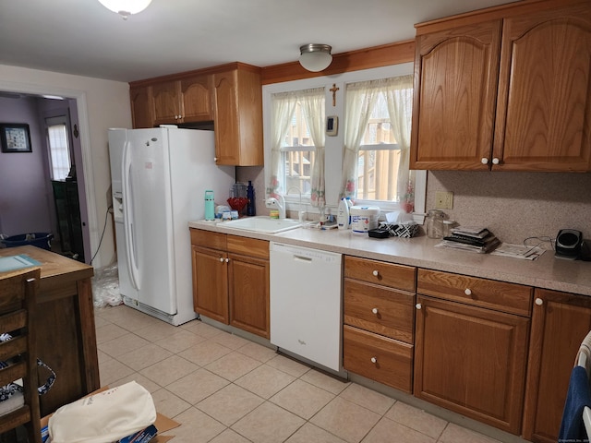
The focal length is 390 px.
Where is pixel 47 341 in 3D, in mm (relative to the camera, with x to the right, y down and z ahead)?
(-1173, 566, 1838)

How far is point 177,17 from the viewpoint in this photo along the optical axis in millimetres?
2100

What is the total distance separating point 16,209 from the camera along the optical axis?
17.9ft

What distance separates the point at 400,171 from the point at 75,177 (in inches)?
162

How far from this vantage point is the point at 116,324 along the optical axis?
131 inches

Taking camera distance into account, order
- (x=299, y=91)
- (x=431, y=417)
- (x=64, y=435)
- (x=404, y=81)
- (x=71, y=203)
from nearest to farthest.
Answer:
(x=64, y=435), (x=431, y=417), (x=404, y=81), (x=299, y=91), (x=71, y=203)

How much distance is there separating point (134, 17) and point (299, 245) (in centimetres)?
160

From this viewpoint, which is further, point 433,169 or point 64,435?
point 433,169

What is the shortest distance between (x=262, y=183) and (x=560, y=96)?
2.32 metres

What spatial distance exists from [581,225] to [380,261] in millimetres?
1088

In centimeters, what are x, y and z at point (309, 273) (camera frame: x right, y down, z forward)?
(9, 33, 248)

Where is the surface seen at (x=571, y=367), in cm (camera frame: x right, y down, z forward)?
(118, 63, 166)

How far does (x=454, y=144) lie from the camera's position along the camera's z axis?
2.15 m

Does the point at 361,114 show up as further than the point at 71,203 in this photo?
No

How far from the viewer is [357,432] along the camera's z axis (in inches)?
79.4

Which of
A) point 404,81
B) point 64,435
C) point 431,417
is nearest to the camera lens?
point 64,435

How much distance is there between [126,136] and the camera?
327 centimetres

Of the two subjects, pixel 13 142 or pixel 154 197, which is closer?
pixel 154 197

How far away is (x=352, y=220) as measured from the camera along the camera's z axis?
2.68m

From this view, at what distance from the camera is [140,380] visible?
2.48m

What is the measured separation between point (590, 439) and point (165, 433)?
1.86 metres

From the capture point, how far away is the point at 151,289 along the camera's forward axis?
338 centimetres

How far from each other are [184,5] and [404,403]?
96.7 inches
